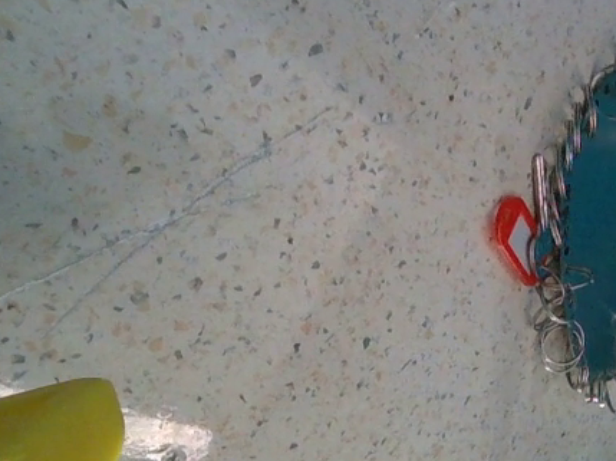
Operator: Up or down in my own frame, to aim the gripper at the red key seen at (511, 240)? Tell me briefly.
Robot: Shift down.
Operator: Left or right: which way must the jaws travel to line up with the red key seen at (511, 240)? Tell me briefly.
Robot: Right, no doubt.
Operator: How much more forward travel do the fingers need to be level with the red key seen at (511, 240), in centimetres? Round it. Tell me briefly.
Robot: Looks like 12 centimetres.
